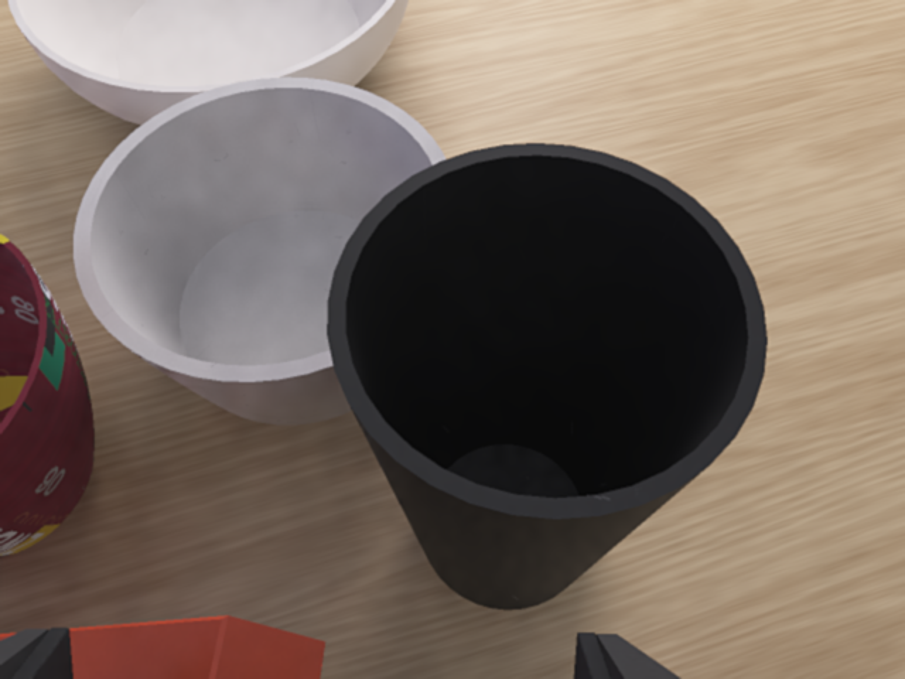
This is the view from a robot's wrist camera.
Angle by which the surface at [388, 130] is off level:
80 deg
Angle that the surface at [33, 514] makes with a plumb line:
15 deg
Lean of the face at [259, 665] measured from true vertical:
37 deg
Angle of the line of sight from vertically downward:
30 deg
